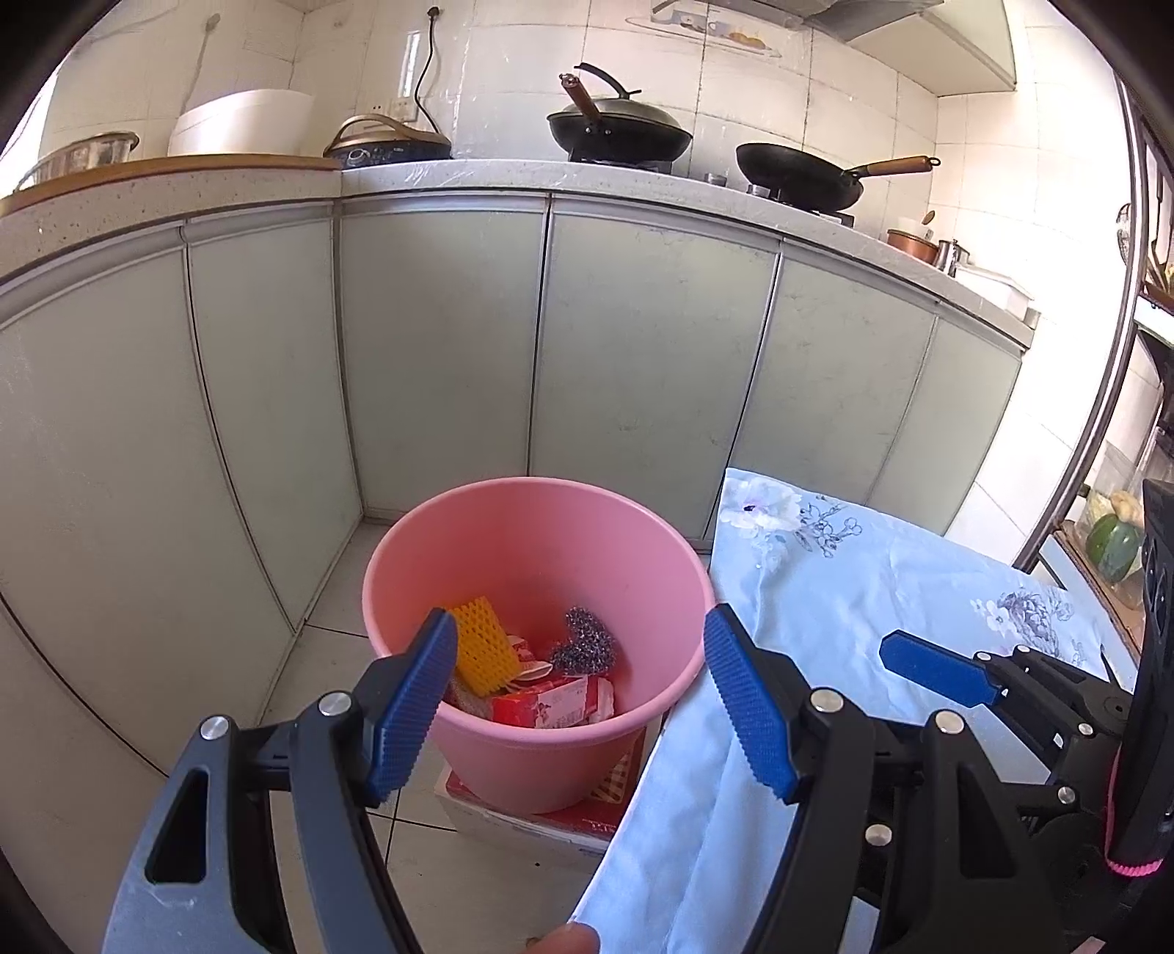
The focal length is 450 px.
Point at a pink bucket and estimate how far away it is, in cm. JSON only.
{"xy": [469, 529], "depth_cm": 35.4}
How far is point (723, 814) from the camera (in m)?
0.16
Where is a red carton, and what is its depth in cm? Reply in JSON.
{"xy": [555, 700], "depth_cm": 32.2}
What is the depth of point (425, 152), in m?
0.67
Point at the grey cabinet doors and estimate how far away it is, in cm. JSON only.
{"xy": [439, 352], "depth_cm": 75.3}
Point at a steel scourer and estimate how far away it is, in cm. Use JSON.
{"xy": [585, 641], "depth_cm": 38.7}
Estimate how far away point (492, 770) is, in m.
0.25
